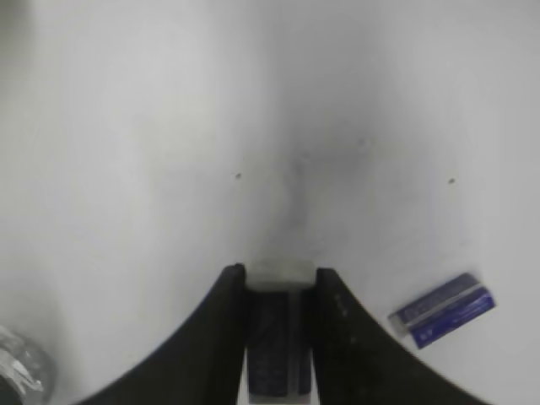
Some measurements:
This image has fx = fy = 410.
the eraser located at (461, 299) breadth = 2.0 centimeters
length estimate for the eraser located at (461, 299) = 4.5 centimeters
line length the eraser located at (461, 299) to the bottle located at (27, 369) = 21.6 centimeters
